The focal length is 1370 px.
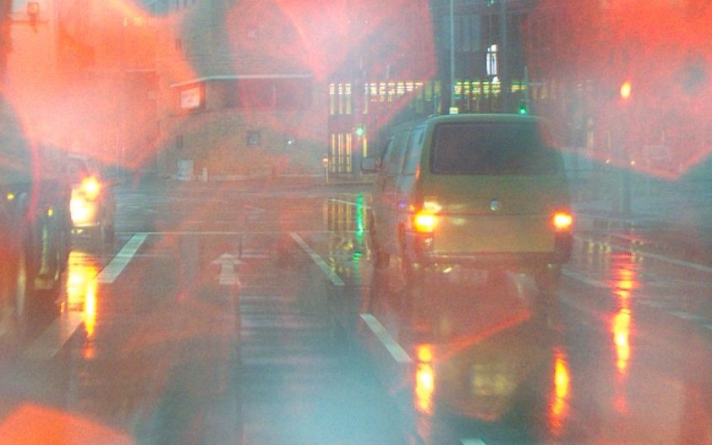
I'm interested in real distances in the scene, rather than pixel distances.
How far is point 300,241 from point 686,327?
2329cm

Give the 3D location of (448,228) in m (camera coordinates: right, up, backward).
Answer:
(0.98, -0.06, -14.59)

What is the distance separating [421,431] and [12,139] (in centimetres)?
660

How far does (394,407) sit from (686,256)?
75.4 ft

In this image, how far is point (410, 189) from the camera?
14.7m

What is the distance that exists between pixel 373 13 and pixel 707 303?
11217mm

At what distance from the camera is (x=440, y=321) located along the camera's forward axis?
14.6m

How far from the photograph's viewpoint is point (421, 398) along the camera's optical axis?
14555 millimetres

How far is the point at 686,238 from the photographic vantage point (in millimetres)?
35970

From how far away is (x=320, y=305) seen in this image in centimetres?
1442

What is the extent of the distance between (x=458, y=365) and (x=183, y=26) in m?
6.39

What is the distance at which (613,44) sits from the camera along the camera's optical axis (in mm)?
35744

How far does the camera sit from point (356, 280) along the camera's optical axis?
575 inches

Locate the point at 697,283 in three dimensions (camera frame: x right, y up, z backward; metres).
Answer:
(8.76, -1.49, -35.74)

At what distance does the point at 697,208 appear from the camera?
117 ft

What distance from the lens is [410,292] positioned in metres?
15.0

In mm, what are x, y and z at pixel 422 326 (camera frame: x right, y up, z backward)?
(691, -1039, -14535)

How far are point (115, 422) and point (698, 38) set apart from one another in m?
30.0
